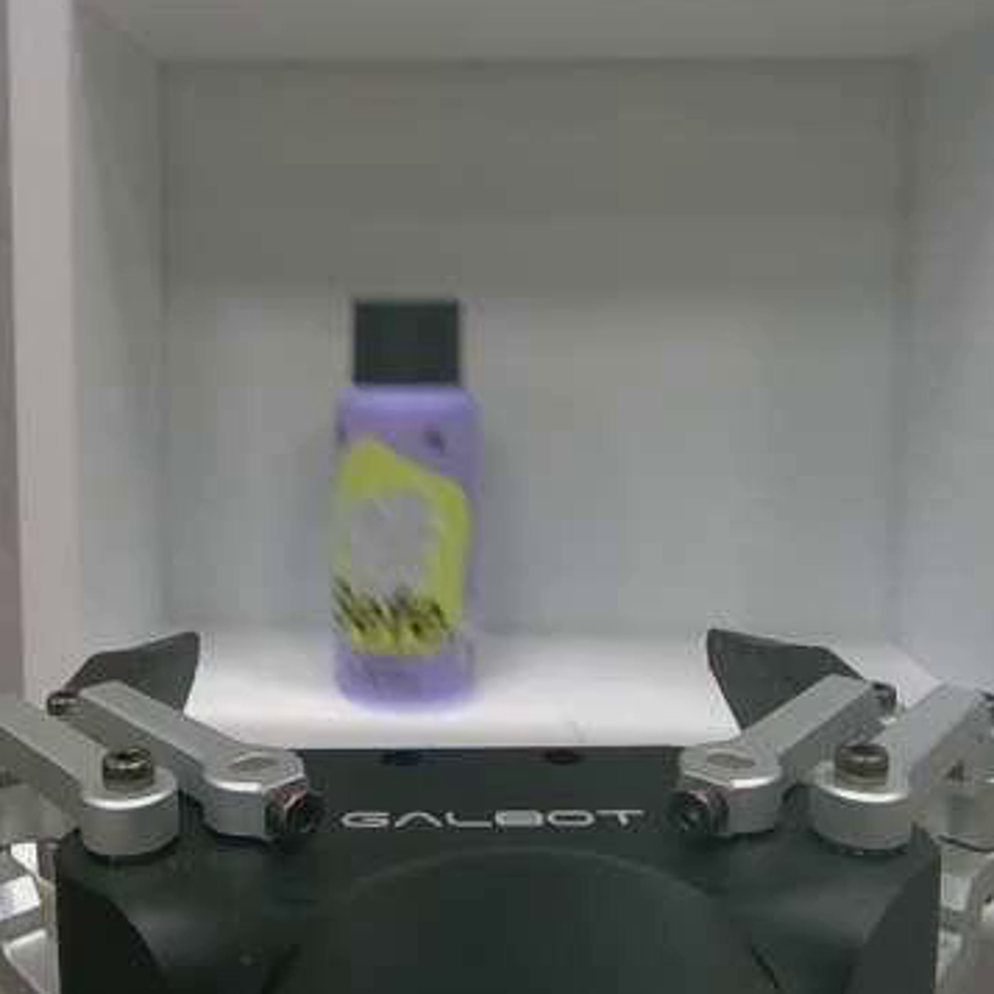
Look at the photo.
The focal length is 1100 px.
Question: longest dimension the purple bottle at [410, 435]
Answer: 11.9 centimetres

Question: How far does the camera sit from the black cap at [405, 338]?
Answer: 32.6 centimetres

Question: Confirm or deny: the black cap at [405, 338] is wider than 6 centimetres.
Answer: no

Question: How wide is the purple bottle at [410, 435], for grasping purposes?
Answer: 4.2 centimetres

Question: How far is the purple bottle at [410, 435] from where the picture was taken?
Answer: 32.2 centimetres

